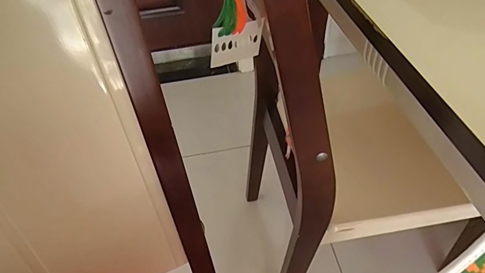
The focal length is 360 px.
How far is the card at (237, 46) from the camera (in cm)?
52.6
